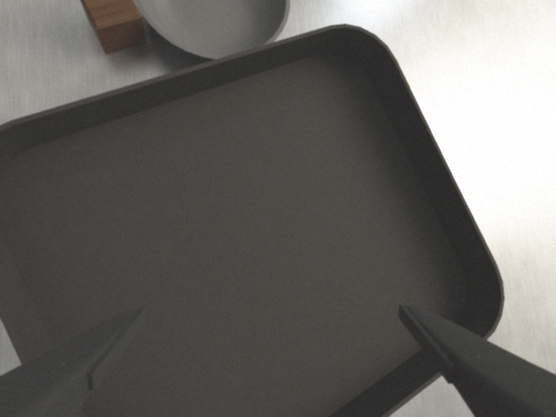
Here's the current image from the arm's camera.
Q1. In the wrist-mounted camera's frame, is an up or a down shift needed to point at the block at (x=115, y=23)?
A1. up

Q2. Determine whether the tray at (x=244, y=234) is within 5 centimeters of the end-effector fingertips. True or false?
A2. false

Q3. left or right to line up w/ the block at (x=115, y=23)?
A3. left

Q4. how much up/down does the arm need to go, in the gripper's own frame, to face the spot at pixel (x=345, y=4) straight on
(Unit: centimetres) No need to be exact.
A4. 18 centimeters up

